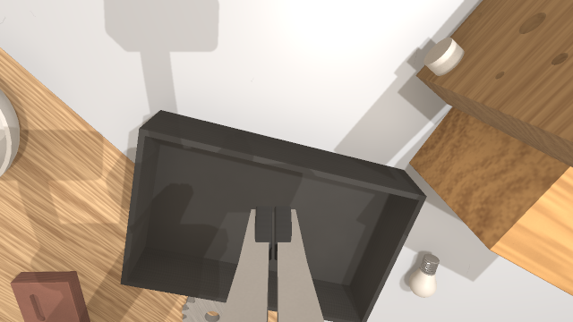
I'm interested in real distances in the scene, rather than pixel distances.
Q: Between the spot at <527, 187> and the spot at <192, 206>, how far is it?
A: 236 mm
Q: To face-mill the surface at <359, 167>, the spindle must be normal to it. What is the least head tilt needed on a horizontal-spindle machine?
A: 0 deg
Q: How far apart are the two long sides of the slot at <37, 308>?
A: 7 mm
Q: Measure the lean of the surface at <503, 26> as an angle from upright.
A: 0 deg
